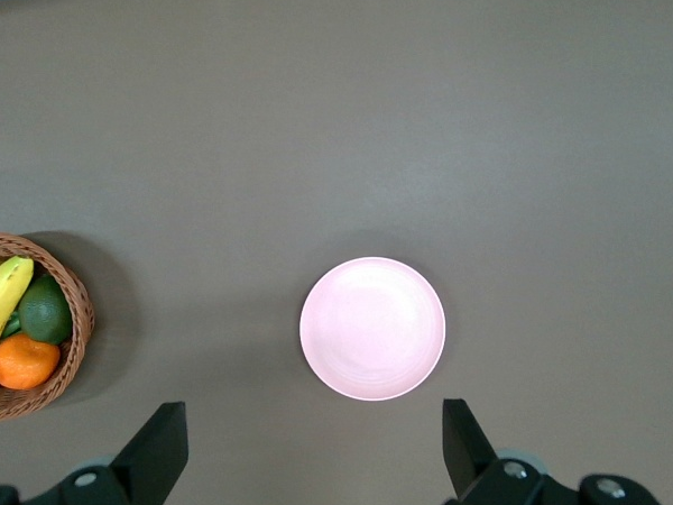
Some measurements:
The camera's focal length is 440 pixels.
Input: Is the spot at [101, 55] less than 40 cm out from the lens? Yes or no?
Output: no
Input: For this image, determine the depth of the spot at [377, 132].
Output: 59.5 cm
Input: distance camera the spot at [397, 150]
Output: 59.5 cm
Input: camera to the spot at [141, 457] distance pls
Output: 11.7 cm
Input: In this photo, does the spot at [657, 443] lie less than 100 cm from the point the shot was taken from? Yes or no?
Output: yes
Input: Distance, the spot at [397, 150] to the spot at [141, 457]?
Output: 53.4 cm
